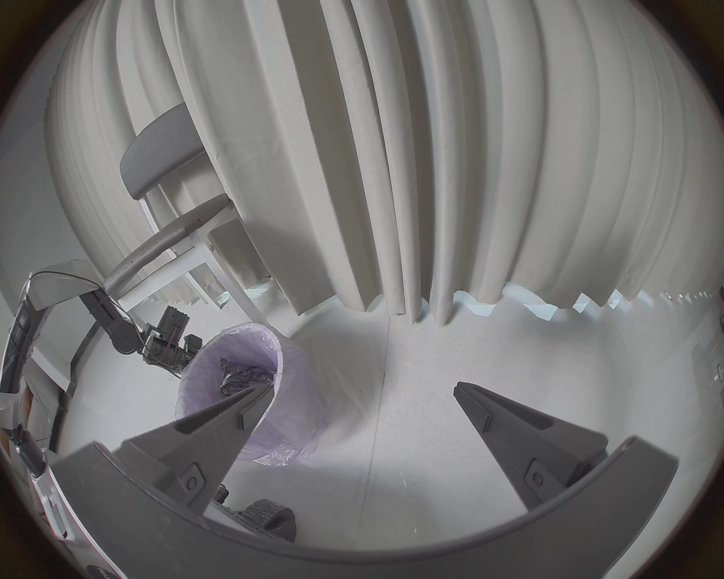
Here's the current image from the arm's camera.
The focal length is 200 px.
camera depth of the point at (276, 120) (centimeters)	32.0
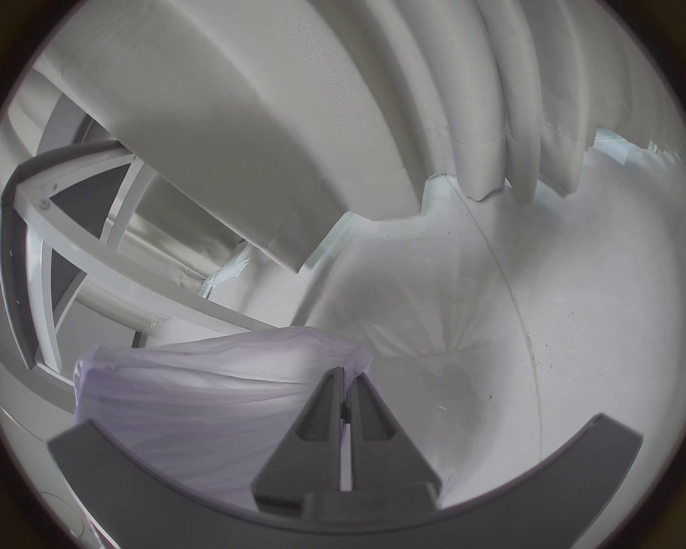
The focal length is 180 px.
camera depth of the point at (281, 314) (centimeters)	33.5
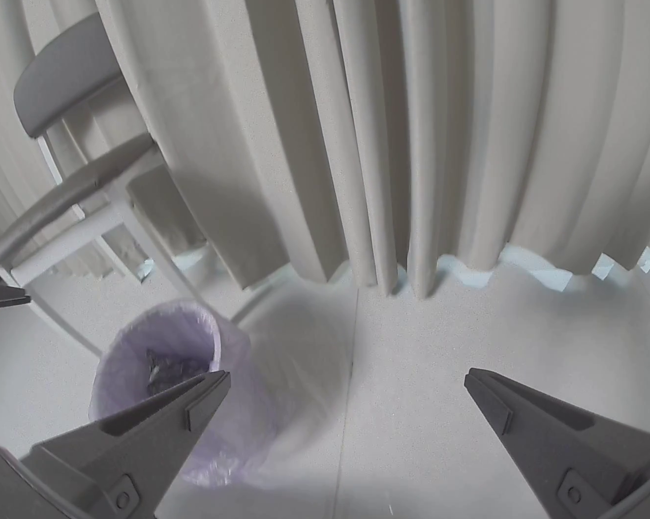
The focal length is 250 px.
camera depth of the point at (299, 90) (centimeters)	36.1
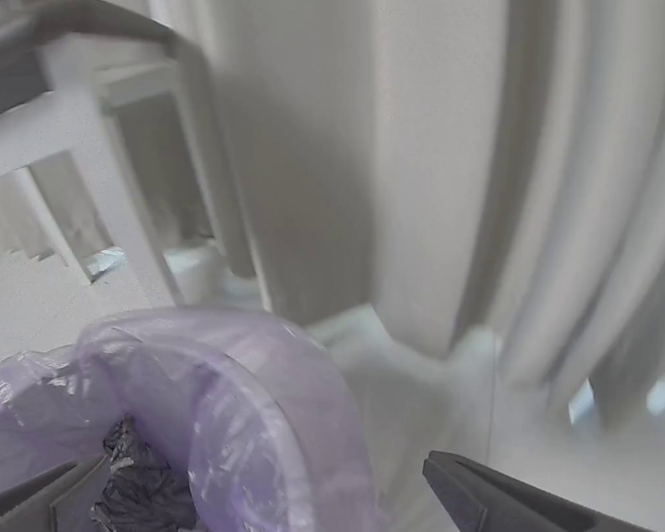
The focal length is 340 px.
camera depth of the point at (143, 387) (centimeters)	17.9
